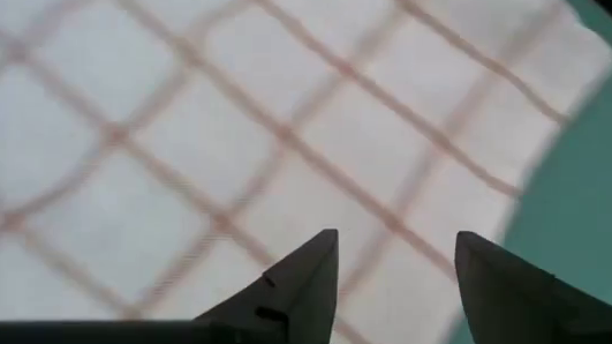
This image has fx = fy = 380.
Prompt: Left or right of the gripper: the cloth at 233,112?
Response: left

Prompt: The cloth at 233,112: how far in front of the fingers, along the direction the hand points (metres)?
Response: 0.110 metres

